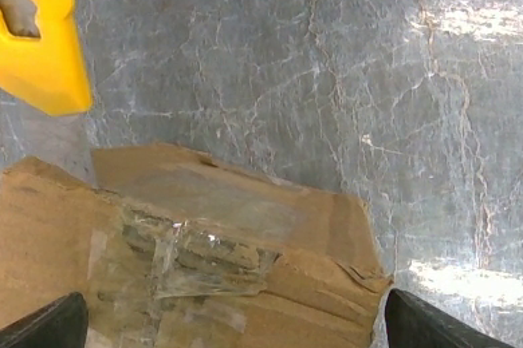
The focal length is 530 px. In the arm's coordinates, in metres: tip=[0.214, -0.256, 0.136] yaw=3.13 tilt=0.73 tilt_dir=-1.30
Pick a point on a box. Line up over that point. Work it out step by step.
Box: at (231, 283)
Where the gripper would land: (242, 296)
Offset right in the picture: about -0.003 m
Offset up in the picture: about 0.004 m
Picture right, in the arm's axes = (cos(yaw), sin(yaw)) = (cos(3.13), sin(3.13)) = (-1.000, 0.012)
Picture up, in the arm's axes = (-sin(yaw), cos(yaw)) = (-0.012, -1.000)
Move = offset right * picture right + offset up * picture up = -0.003 * (-1.000, 0.012) + 0.004 * (-0.012, -1.000) = (0.003, -0.004) m
New position = tip + move = (0.214, -0.256) + (0.003, -0.004) = (0.217, -0.260) m
Distance to move = sqrt(0.003^2 + (-0.004)^2) = 0.005 m
Lined up already (within 0.02 m)? 0.005 < 0.02, so yes
